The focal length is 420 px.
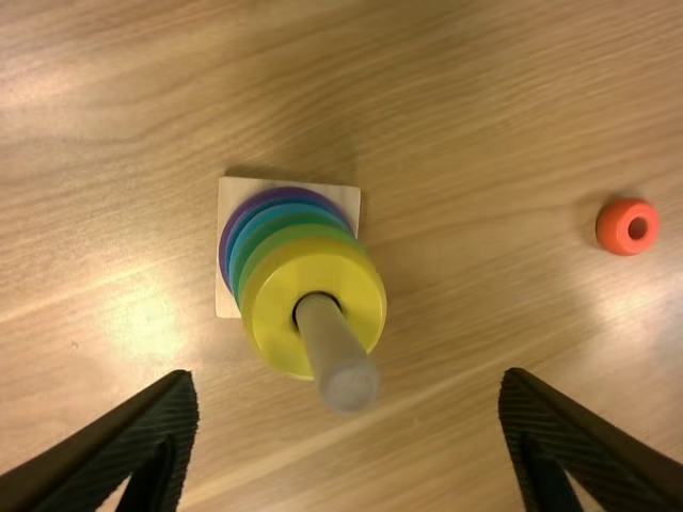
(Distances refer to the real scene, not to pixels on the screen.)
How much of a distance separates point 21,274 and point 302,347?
201mm

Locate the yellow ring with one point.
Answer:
[269,321]

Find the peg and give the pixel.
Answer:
[332,340]

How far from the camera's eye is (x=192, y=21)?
9.13 inches

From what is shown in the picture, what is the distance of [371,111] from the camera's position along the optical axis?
0.865 feet

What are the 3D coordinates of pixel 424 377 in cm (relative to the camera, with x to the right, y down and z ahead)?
(5.9, 9.2, 31.2)

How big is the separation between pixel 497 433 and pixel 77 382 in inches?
12.17

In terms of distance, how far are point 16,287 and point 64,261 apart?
0.03 m

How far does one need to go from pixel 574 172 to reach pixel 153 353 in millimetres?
318

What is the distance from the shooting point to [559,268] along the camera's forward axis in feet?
1.04

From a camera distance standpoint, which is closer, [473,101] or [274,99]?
[274,99]

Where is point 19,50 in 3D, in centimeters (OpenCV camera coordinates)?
(-17.1, -10.7, 21.8)

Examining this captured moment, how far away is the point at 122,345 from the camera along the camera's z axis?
0.852ft

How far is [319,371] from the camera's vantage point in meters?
0.10

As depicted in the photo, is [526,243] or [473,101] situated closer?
[473,101]

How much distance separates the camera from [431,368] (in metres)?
0.31

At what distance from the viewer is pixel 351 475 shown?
0.32m

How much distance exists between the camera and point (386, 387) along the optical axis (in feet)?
1.01

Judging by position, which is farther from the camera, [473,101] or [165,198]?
[473,101]
